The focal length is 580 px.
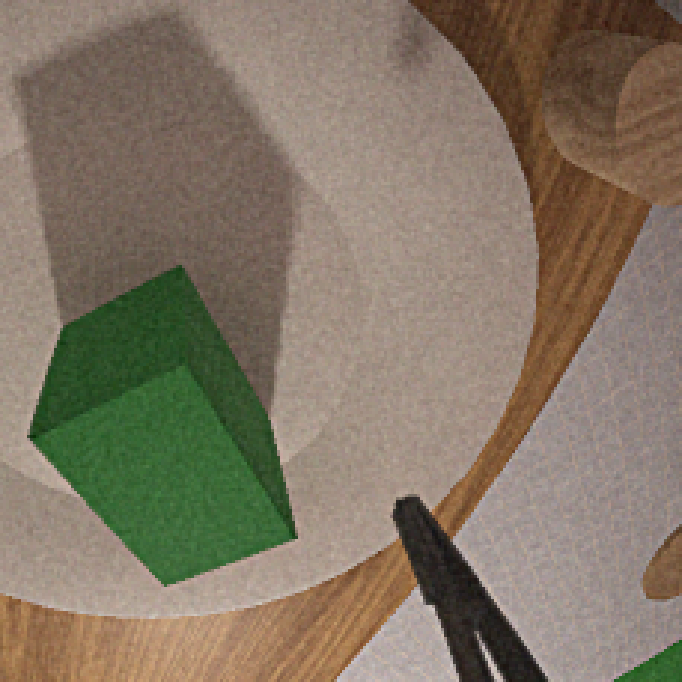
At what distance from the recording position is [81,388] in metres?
0.103

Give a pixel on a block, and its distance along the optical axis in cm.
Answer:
(165, 433), 10.3 cm

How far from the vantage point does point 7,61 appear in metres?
0.096

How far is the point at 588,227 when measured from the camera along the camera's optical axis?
164 millimetres

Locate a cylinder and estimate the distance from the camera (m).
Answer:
(635, 114), 0.116 m

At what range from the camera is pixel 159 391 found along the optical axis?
0.322 ft

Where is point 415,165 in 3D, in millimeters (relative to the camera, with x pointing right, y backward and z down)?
(18, -131, -40)

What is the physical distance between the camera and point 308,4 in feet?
0.344

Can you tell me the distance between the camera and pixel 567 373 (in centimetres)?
19.1

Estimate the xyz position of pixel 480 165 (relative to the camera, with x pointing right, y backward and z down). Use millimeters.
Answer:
(34, -130, -41)

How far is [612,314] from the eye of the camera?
0.183 m

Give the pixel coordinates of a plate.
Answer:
(120, 171)

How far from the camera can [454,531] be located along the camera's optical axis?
0.716 ft
